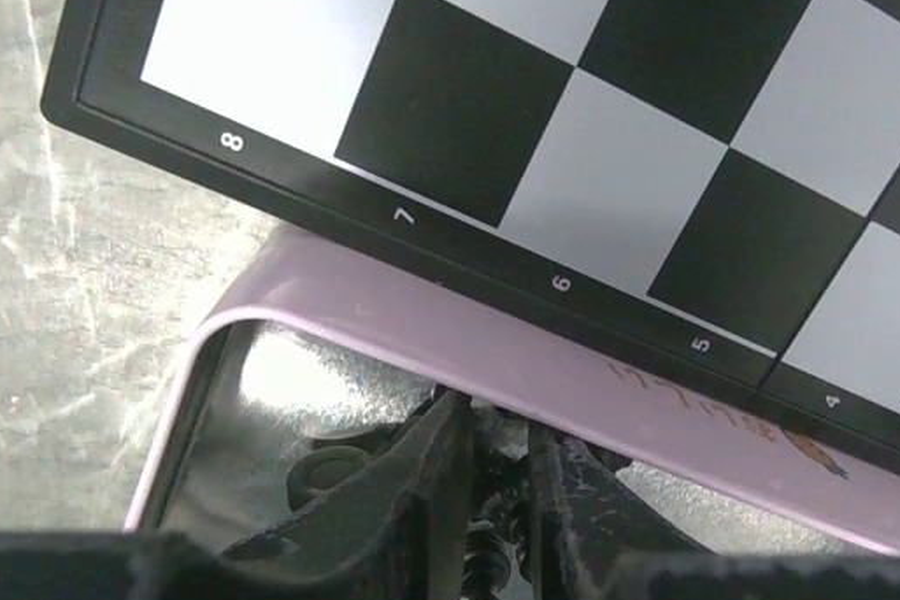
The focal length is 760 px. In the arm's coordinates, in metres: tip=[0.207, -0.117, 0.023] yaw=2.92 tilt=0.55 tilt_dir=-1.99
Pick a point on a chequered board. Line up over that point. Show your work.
Chequered board: pixel (874, 123)
Where the gripper would land: (496, 401)
Gap right in the picture ≈ 0.069 m
Gap up in the picture ≈ 0.054 m
Picture right, in the arm's axes = (cos(yaw), sin(yaw)) = (cos(2.92), sin(2.92)) = (-0.976, 0.220)
Picture up, in the arm's axes = (-sin(yaw), cos(yaw)) = (-0.220, -0.976)
Move = gap right × picture right + gap up × picture up = 0.069 × (-0.976, 0.220) + 0.054 × (-0.220, -0.976) = (-0.079, -0.038) m
Goal = tip + move = (0.207, -0.117) + (-0.079, -0.038) = (0.128, -0.155) m
Distance to move = √((-0.079)² + (-0.038)²) = 0.088 m
Lined up before moving (within 0.02 m)? 0.088 ≥ 0.02, so no
